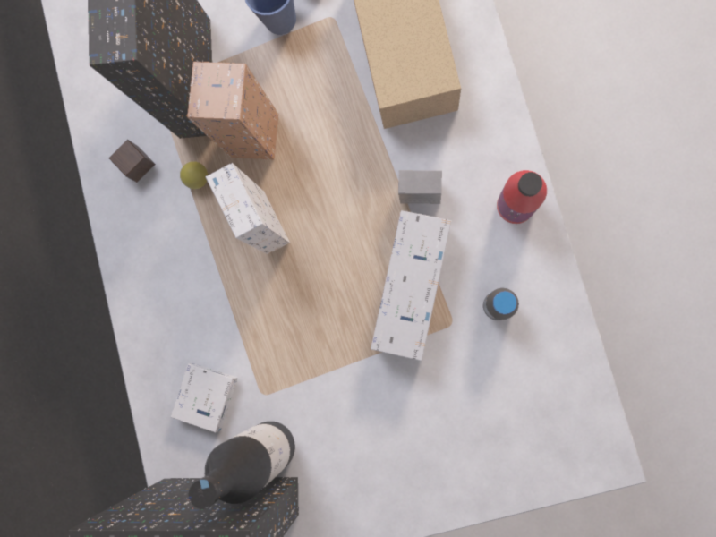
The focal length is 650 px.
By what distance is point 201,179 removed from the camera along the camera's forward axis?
1.00 metres

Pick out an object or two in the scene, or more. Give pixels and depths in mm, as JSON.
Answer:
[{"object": "cube", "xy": [132, 161], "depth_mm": 1006}, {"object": "box", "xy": [247, 209], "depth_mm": 845}, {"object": "bottle", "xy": [521, 196], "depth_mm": 859}]

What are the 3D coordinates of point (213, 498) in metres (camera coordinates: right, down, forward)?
(-0.151, 0.241, 0.682)

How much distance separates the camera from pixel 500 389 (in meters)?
0.95

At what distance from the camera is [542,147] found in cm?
180.4

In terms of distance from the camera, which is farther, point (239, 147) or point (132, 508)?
point (239, 147)

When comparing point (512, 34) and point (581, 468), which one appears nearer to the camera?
point (581, 468)

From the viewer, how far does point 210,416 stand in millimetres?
966

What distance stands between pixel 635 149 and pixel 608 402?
1.06 metres

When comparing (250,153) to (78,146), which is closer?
(250,153)

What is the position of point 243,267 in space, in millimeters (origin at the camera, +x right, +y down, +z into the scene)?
(-178, -2, 1014)

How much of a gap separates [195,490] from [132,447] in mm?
728

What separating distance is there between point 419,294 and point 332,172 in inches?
9.74

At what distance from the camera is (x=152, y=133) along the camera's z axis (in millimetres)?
1053

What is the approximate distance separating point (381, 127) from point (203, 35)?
31.4cm

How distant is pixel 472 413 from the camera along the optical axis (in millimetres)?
955

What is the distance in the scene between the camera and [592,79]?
1809 millimetres

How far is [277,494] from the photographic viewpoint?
865 mm
